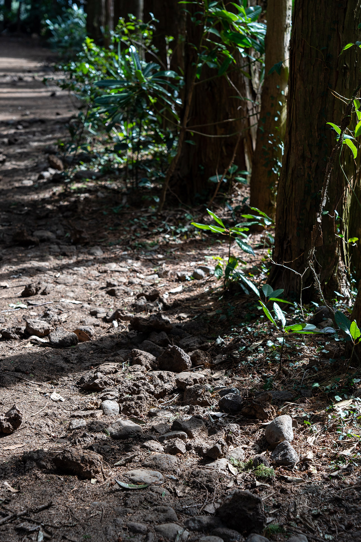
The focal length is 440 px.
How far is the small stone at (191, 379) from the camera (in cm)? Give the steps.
Edge pixels: (176, 384), (204, 374)
True size ≈ 15.8 cm
Apparent size = √((204 − 176)² + (384 − 374)²) = 30 px
Distance from the camera = focal length × true size / apparent size = 440 × 15.8 / 30 = 231.7 cm
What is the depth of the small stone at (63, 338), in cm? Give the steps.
Edge pixels: (48, 337), (77, 337)
True size ≈ 18.7 cm
Apparent size = 77 − 48 = 29 px
Distance from the camera = focal length × true size / apparent size = 440 × 18.7 / 29 = 283.7 cm
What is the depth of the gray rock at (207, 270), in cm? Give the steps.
Edge pixels: (197, 267), (214, 270)
True size ≈ 14.8 cm
Apparent size = √((214 − 197)² + (270 − 267)²) = 17 px
Distance from the camera = focal length × true size / apparent size = 440 × 14.8 / 17 = 383.1 cm
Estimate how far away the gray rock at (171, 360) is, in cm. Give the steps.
Edge pixels: (156, 361), (191, 361)
True size ≈ 19.6 cm
Apparent size = 191 − 156 = 35 px
Distance from the camera = focal length × true size / apparent size = 440 × 19.6 / 35 = 246.4 cm
